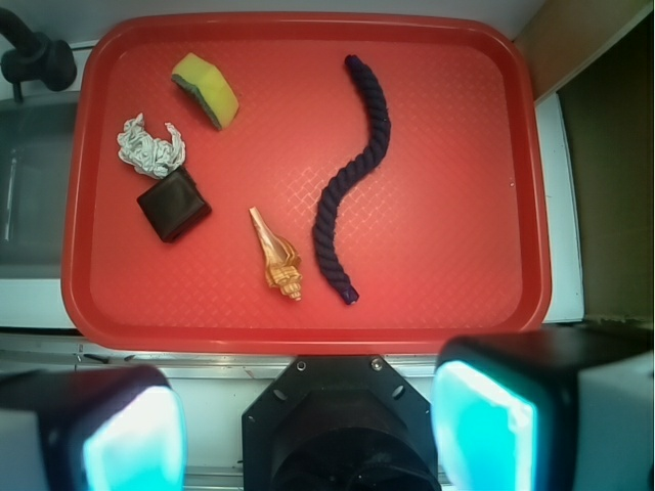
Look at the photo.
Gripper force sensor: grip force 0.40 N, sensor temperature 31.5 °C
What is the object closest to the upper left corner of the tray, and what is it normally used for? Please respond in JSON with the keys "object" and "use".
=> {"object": "sponge", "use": "washing dishes and scrubbing surfaces"}
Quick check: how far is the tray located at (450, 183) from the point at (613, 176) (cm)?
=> ~13.6cm
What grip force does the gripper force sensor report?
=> 0.40 N
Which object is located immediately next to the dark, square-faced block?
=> The bundle of whitish cord is immediately next to the block.
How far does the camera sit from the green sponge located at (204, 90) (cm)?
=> ~26.2cm
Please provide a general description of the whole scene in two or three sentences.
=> A red tray with a raised rim holds a yellow and green sponge, a bundle of whitish cord, a dark block, a golden-brown spiral shell and a length of dark twisted rope. The rope lies in a curve near the middle, while the other items are spread over the left half of the tray. Parts of the gripper, with glowing cyan surfaces, are visible along the bottom of the image.
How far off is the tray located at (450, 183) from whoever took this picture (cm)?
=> ~29.3cm
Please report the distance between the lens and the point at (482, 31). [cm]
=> ~29.6cm
